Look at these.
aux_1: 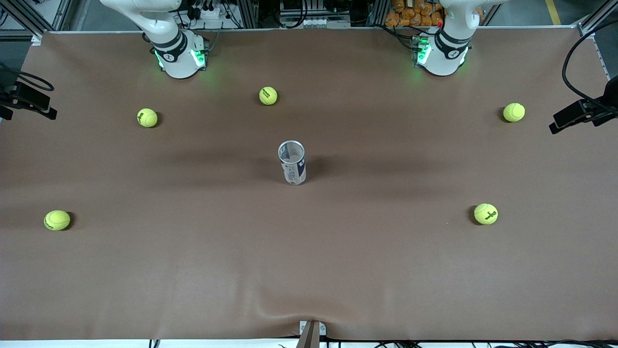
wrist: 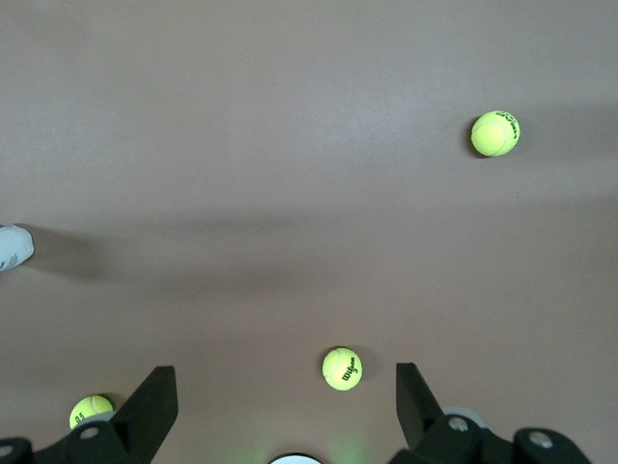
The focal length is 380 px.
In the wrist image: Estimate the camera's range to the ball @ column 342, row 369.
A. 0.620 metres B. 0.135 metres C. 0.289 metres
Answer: A
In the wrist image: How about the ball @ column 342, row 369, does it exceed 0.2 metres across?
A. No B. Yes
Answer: A
